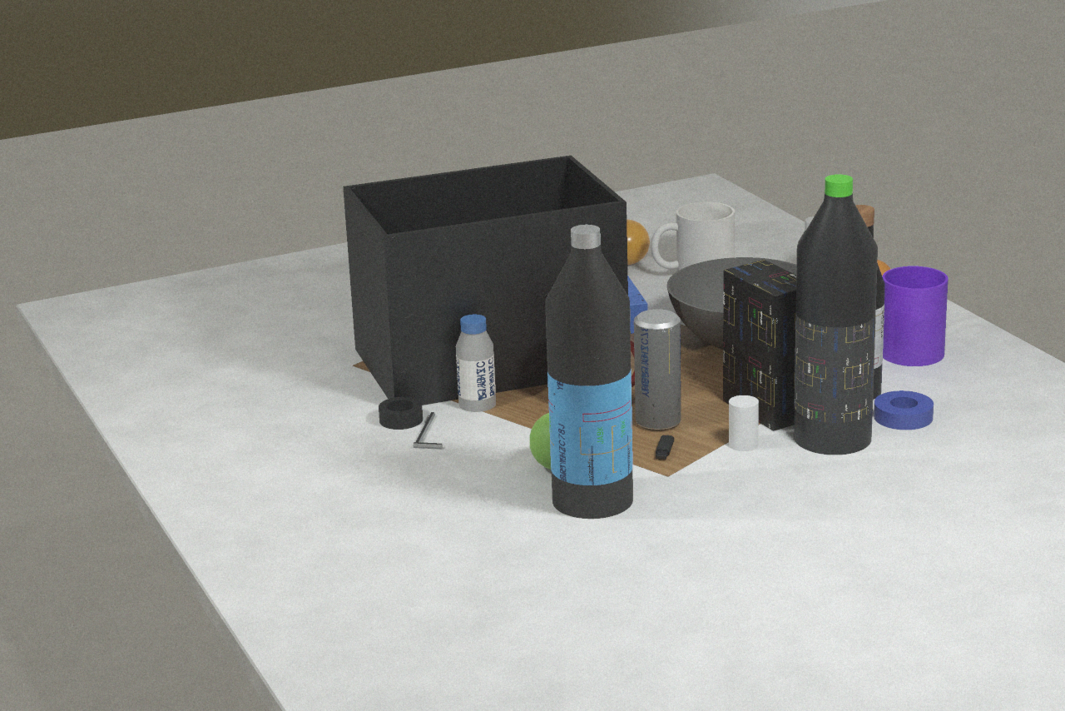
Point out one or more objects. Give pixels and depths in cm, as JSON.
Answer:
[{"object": "mug", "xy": [699, 235], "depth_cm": 276.2}]

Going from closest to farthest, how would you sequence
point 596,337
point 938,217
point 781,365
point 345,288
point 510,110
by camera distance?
point 596,337 < point 781,365 < point 345,288 < point 938,217 < point 510,110

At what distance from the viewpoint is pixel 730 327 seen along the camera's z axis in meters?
2.396

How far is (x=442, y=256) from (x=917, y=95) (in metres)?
4.639

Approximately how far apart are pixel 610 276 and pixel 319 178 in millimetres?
4170

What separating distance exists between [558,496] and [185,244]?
3.666 meters

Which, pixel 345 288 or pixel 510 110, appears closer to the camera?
pixel 345 288

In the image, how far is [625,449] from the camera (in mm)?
2175

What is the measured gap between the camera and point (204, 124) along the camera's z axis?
6.760 meters

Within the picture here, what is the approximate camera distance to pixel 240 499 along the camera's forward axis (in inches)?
88.96

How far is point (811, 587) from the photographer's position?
2.038m

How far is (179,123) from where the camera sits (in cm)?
678.0

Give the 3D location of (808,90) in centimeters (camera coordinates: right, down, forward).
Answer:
(92.3, -88.7, 687.3)

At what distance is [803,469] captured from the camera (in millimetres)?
2278

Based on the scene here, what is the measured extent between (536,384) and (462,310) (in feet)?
0.468

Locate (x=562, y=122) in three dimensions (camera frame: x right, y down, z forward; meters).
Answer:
(0.095, -0.751, 6.633)

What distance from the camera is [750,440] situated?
7.612 feet

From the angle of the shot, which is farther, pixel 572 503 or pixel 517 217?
pixel 517 217
